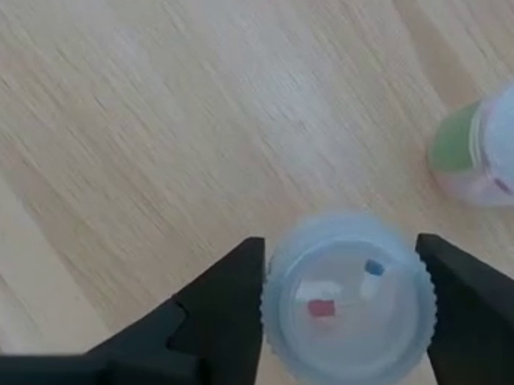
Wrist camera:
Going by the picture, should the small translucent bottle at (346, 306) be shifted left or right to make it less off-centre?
Left
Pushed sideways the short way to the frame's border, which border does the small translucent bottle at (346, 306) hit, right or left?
Right
